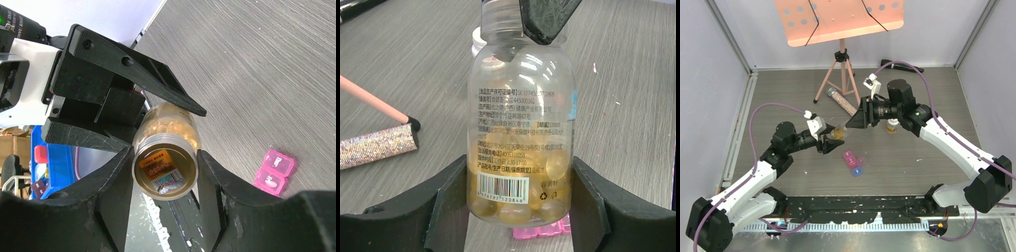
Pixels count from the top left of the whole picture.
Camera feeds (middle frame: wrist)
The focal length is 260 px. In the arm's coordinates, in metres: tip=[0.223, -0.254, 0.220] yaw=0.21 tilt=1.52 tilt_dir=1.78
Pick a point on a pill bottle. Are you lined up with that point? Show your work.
Pill bottle: pixel (520, 133)
Spot straight below the gripper: (517, 160)
Error right in the picture ≈ 0.004 m
Error up in the picture ≈ -0.015 m (measured parallel to the ground, though from here the point appears above the landing spot)
Picture right, in the arm's axes = (cos(yaw), sin(yaw)) = (cos(0.21), sin(0.21)) = (0.978, 0.208)
Picture up, in the arm's axes = (-sin(yaw), cos(yaw)) = (-0.208, 0.978)
Move = error right × picture right + error up × picture up = 0.004 × (0.978, 0.208) + (-0.015) × (-0.208, 0.978) = (0.007, -0.014) m
Target = tip + move = (0.223, -0.254) + (0.007, -0.014) = (0.230, -0.268) m
Length of the move = √(0.007² + (-0.014)²) = 0.016 m
Lined up (within 0.02 m)? 0.016 < 0.02, so yes
